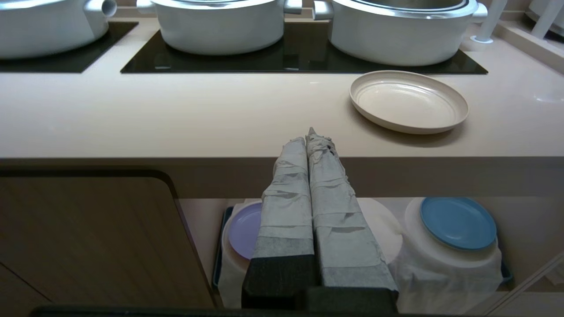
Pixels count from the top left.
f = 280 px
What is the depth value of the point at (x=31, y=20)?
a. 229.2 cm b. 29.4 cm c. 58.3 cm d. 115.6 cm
c
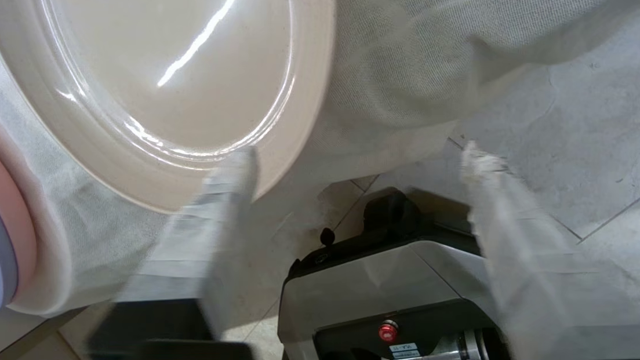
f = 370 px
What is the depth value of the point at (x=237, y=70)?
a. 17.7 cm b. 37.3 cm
a
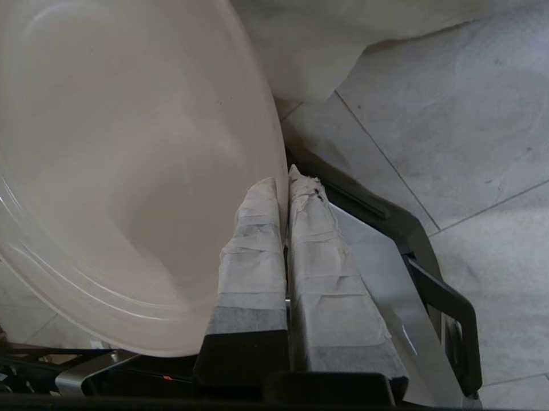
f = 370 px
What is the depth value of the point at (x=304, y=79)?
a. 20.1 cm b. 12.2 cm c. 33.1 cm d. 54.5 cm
c
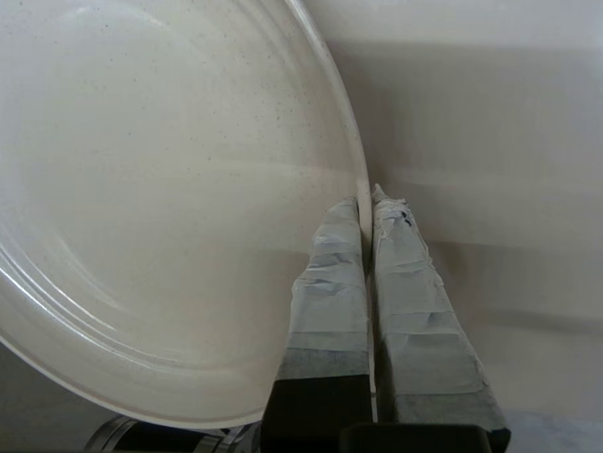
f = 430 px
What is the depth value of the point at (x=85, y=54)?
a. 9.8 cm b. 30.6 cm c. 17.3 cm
c
